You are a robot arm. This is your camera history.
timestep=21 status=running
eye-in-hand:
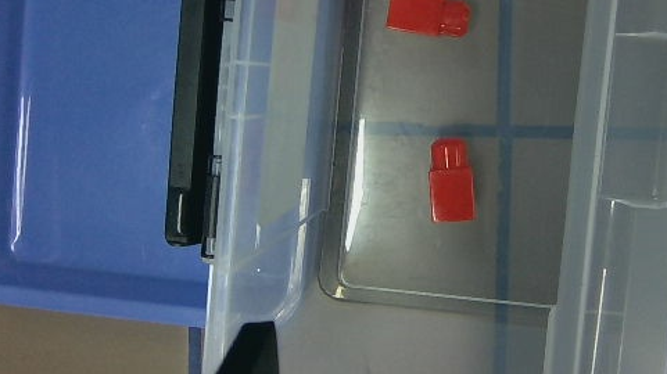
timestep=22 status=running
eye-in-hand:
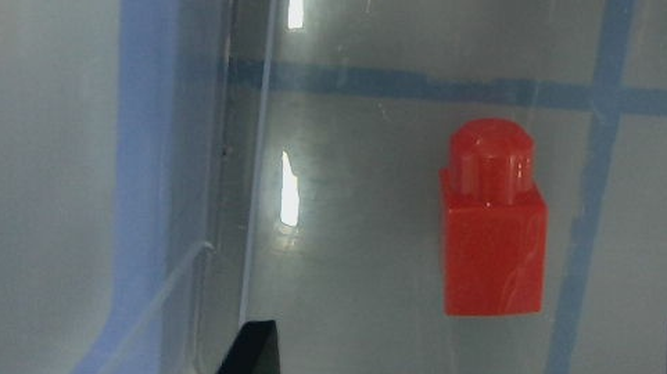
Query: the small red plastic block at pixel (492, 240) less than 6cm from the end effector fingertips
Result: yes
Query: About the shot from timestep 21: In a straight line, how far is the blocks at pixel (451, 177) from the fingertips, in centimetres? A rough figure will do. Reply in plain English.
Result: The blocks at pixel (451, 177) sits 29cm from the gripper's fingertips.
